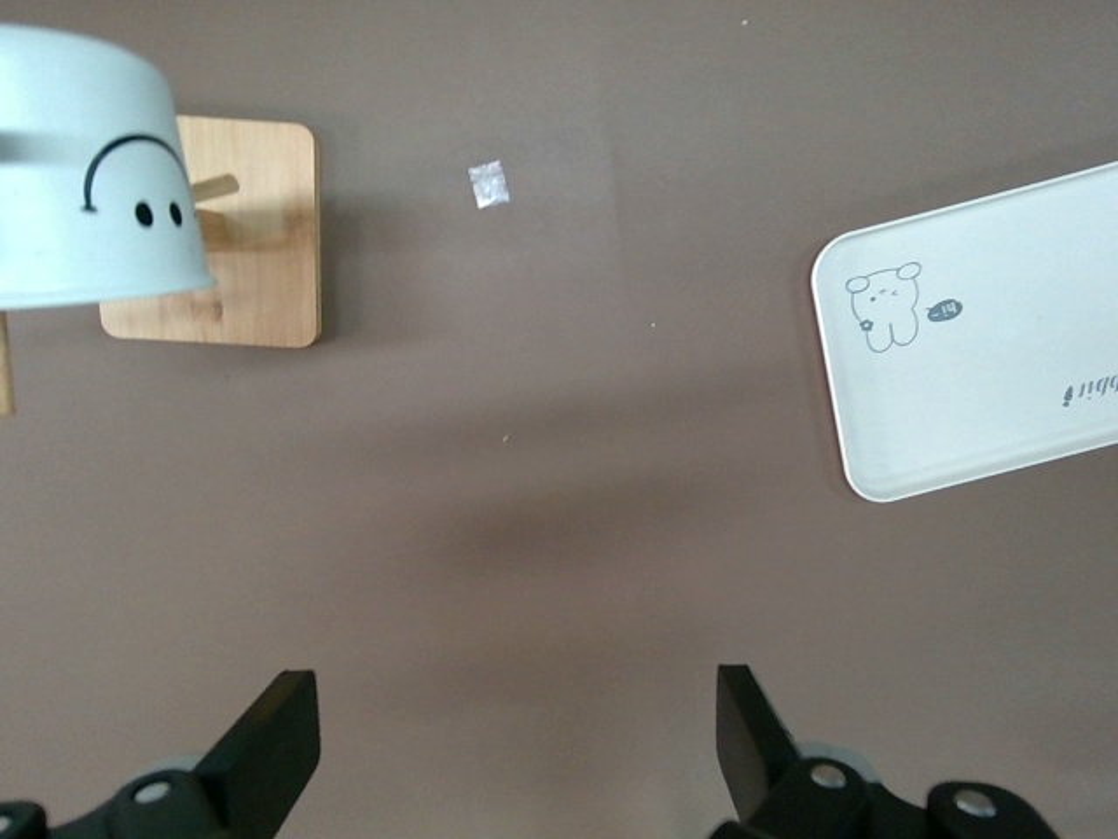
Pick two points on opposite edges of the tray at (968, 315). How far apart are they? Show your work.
Real size ≈ 22.0 cm
Edges: (952, 207), (1019, 467)
Size in the image = sqrt((1019 - 952)^2 + (467 - 207)^2) = 268 px
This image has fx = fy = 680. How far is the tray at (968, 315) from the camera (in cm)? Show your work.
Distance = focal length * real size / size in the image = 680 * 22.0 / 268 = 55.8 cm
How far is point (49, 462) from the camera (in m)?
0.532
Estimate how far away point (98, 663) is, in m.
0.568
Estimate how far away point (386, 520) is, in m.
0.549
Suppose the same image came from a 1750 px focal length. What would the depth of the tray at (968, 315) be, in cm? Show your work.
Distance = focal length * real size / size in the image = 1750 * 22.0 / 268 = 143.7 cm
